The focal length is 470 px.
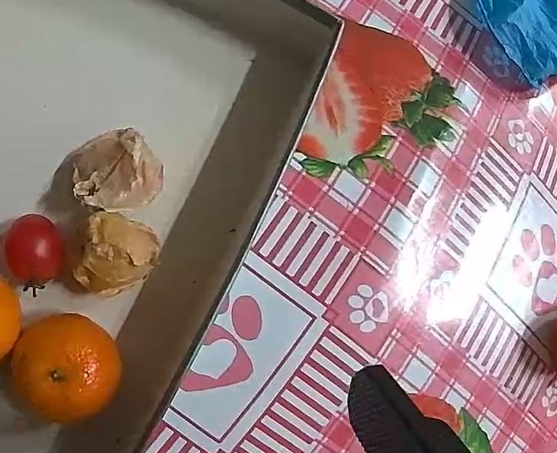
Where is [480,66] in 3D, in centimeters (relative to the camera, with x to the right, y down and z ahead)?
(11.2, -8.2, 22.4)

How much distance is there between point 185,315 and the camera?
6.66 inches

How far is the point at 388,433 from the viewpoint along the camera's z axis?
0.093 m

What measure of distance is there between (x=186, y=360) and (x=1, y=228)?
9.0 centimetres

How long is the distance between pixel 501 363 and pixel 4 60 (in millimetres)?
268

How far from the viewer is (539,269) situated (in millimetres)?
218

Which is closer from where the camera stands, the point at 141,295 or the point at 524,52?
the point at 141,295

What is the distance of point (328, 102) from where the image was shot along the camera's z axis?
7.95 inches

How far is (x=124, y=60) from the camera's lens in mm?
181

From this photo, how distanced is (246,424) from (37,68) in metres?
0.171

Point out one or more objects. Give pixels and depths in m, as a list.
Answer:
- white shallow tray [7,31]: 0.171 m

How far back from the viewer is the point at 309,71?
18.7 centimetres

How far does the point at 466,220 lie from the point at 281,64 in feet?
0.360

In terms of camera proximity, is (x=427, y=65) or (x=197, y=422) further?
(x=427, y=65)

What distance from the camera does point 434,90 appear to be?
0.707ft

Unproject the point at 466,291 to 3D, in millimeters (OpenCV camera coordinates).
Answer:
(89, 29, 205)

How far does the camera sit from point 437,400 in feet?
0.641
